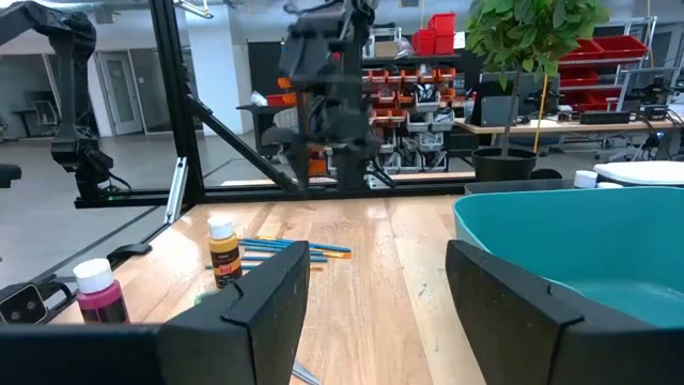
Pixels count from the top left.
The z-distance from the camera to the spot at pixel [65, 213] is 122.3 in.
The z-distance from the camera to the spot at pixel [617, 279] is 15.2 in.
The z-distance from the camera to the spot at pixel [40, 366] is 1.4 in.
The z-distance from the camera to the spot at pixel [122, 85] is 189.9 in.
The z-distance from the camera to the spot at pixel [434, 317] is 14.6 in.
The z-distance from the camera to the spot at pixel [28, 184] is 158.2 in.
